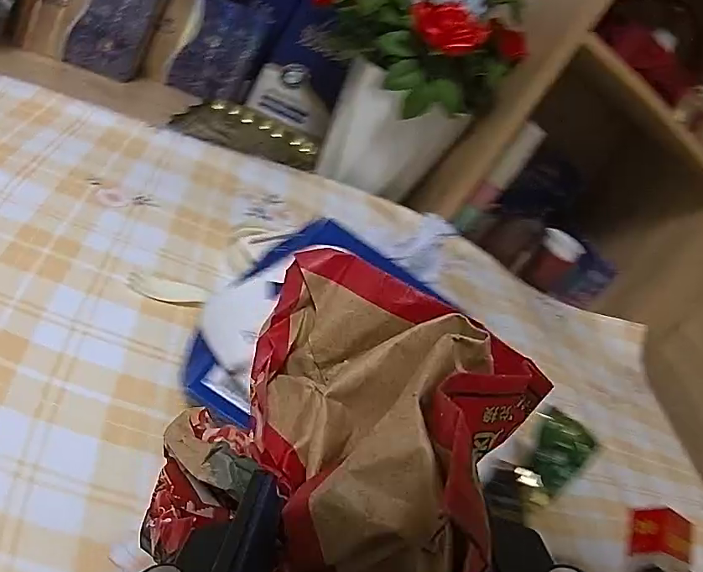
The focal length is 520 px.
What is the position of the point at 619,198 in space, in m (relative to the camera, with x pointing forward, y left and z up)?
(0.939, -0.539, 0.190)

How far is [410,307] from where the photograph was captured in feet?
0.38

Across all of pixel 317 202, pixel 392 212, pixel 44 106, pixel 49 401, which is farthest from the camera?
pixel 392 212

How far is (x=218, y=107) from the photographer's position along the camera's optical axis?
2.522ft

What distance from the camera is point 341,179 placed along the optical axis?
2.240 feet

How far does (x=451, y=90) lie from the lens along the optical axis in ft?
1.77

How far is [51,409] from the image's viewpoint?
0.744 feet

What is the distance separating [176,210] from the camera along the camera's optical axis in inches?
16.95

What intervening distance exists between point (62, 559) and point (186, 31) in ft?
2.43

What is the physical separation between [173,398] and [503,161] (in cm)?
56.5

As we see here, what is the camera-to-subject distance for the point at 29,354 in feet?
0.80

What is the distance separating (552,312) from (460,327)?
0.70 m

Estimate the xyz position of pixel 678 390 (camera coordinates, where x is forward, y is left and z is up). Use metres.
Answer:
(0.786, -0.592, -0.174)

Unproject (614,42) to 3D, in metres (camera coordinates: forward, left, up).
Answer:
(0.761, -0.458, 0.447)

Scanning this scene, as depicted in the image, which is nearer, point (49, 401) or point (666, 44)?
point (49, 401)

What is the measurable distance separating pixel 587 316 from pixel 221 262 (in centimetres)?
65.1

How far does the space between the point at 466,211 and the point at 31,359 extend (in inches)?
23.85

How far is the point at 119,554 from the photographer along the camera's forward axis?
19.0 cm

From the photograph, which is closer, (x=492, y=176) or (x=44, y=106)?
(x=44, y=106)

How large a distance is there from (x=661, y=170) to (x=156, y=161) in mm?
876

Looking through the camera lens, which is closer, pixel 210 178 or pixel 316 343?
pixel 316 343

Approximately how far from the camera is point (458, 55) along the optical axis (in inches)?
21.66

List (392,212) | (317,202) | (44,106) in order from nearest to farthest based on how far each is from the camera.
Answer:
(44,106) < (317,202) < (392,212)
